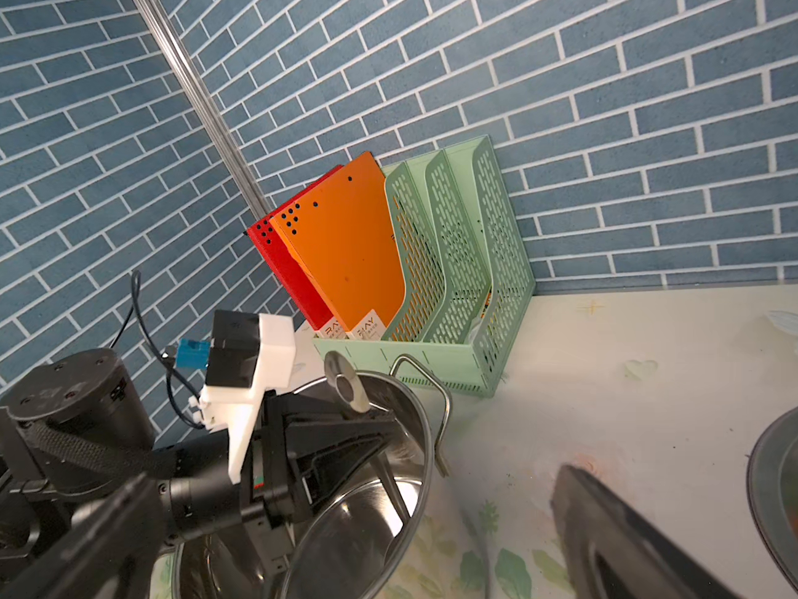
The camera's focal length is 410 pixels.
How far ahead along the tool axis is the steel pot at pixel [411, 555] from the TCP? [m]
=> Something like 0.116 m.
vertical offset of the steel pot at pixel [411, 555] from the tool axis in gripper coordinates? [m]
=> Move the gripper 0.231 m down.
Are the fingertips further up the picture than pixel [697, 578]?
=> Yes.
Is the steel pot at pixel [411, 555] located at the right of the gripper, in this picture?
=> Yes
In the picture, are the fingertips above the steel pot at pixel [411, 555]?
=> Yes.
